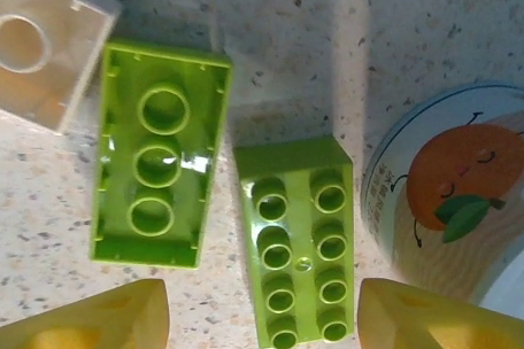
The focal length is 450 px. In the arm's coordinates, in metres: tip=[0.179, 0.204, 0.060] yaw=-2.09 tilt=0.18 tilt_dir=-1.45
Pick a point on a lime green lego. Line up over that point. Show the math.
Lime green lego: pixel (294, 183)
Where the gripper would land: (245, 221)
Error right in the image ≈ 0.014 m
Error up in the image ≈ 0.010 m
Image right, in the arm's axes = (cos(yaw), sin(yaw)) = (cos(-2.09), sin(-2.09)) = (-0.496, -0.868)
Image up, in the arm's axes = (-sin(yaw), cos(yaw)) = (0.868, -0.496)
Move = error right × image right + error up × image up = 0.014 × (-0.496, -0.868) + 0.010 × (0.868, -0.496) = (0.002, -0.017) m
Goal = tip + move = (0.179, 0.204) + (0.002, -0.017) = (0.181, 0.187) m
Distance to move = √(0.002² + (-0.017)²) = 0.017 m
Lined up before the move (within 0.02 m)? 0.017 < 0.02, so yes
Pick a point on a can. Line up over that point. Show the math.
Can: pixel (493, 187)
Where the gripper would land: (245, 221)
Error right in the image ≈ 0.053 m
Error up in the image ≈ 0.019 m
Image right, in the arm's axes = (cos(yaw), sin(yaw)) = (cos(-2.09), sin(-2.09)) = (-0.496, -0.868)
Image up, in the arm's axes = (-sin(yaw), cos(yaw)) = (0.868, -0.496)
Move = error right × image right + error up × image up = 0.053 × (-0.496, -0.868) + 0.019 × (0.868, -0.496) = (-0.010, -0.055) m
Goal = tip + move = (0.179, 0.204) + (-0.010, -0.055) = (0.169, 0.149) m
Distance to move = √((-0.010)² + (-0.055)²) = 0.056 m
Lined up before the move (within 0.02 m)? 0.056 ≥ 0.02, so no
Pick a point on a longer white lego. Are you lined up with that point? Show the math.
Longer white lego: pixel (21, 32)
Where the gripper would land: (245, 221)
Error right in the image ≈ -0.049 m
Error up in the image ≈ 0.053 m
Image right, in the arm's axes = (cos(yaw), sin(yaw)) = (cos(-2.09), sin(-2.09)) = (-0.496, -0.868)
Image up, in the arm's axes = (-sin(yaw), cos(yaw)) = (0.868, -0.496)
Move = error right × image right + error up × image up = -0.049 × (-0.496, -0.868) + 0.053 × (0.868, -0.496) = (0.070, 0.016) m
Goal = tip + move = (0.179, 0.204) + (0.070, 0.016) = (0.249, 0.220) m
Distance to move = √(0.070² + 0.016²) = 0.072 m
Lined up (within 0.02 m)? 0.072 ≥ 0.02, so no
